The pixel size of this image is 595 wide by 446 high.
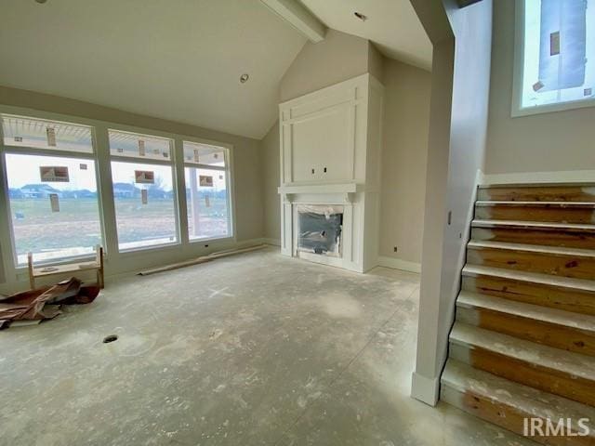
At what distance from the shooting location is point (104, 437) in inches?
52.4

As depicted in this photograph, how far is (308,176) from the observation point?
4.61m

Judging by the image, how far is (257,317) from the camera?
262 cm

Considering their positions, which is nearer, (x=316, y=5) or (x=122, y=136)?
(x=316, y=5)

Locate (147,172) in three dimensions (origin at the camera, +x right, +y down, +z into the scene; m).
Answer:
(-2.68, -0.90, 4.35)

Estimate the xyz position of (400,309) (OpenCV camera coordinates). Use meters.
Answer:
(1.15, 0.98, 2.74)

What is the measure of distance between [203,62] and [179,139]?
1463mm

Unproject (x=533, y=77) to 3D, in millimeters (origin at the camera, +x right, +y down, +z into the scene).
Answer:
(3128, -1931, 3240)

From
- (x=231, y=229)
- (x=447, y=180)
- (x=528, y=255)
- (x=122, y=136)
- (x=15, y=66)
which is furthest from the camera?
(x=231, y=229)

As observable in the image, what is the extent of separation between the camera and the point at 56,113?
3.33 metres

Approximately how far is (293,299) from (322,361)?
1.15m

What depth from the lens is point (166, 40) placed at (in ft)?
11.0

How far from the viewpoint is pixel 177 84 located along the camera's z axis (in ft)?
12.9

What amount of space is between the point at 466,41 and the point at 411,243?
9.56ft

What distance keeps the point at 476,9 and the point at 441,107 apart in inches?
58.7

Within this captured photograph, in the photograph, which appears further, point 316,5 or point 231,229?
point 231,229

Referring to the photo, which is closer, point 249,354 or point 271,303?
point 249,354

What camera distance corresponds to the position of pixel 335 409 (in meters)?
1.49

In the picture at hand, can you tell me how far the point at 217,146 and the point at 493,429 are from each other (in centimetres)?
565

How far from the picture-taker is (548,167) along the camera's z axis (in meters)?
3.12

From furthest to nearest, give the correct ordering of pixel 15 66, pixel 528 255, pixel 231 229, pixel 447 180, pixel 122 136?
pixel 231 229 → pixel 122 136 → pixel 15 66 → pixel 528 255 → pixel 447 180

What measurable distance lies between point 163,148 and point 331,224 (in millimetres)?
3444

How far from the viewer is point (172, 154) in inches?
183
